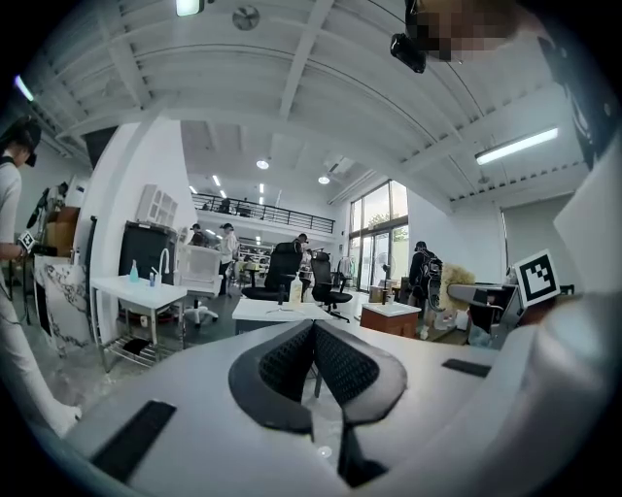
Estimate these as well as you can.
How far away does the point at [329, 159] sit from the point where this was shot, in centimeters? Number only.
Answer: 532.1
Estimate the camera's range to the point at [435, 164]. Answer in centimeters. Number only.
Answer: 169.3
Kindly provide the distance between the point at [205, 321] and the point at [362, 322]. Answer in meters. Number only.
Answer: 1.845
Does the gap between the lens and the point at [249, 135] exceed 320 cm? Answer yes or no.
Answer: yes
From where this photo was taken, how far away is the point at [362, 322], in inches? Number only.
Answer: 61.7
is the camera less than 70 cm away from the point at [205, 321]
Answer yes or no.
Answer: no
